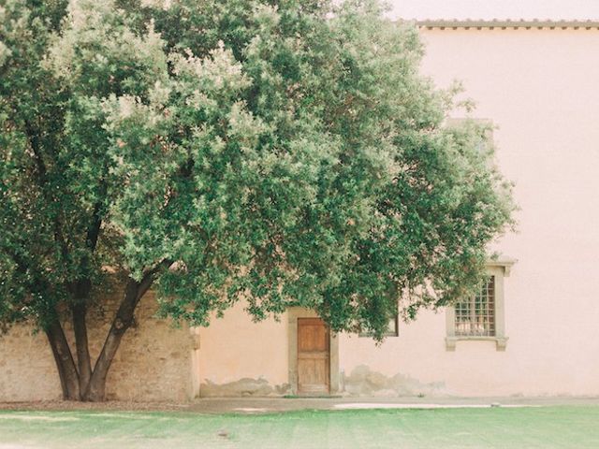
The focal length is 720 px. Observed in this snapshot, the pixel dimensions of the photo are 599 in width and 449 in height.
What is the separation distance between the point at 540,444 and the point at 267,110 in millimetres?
7363

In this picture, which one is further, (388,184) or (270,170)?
(388,184)

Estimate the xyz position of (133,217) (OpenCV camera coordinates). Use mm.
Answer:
(-3020, -128, 13117)

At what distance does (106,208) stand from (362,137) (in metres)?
5.36

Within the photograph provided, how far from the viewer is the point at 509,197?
1620 cm

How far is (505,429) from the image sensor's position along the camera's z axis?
12.8 m

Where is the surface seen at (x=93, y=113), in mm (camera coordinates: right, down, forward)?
(-3711, -1994, 12977)

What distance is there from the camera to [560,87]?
71.2ft

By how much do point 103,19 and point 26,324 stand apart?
8.57 meters

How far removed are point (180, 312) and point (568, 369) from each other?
1248 cm

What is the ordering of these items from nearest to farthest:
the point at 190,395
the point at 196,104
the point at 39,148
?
the point at 196,104 → the point at 39,148 → the point at 190,395

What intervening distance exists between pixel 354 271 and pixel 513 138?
8.86 m

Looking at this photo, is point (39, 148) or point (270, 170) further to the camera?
point (39, 148)

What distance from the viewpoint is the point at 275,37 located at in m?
13.8

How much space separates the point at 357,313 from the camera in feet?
52.2

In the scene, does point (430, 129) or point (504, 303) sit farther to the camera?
point (504, 303)

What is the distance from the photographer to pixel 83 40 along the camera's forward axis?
1311cm

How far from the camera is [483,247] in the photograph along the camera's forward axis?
53.1 feet

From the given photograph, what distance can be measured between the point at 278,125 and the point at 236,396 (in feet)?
31.8

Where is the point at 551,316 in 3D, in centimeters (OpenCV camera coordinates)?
(741, 271, 2120)

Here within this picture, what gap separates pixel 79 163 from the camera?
13914mm

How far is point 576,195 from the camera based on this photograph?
70.8ft

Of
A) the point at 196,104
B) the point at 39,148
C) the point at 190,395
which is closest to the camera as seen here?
the point at 196,104
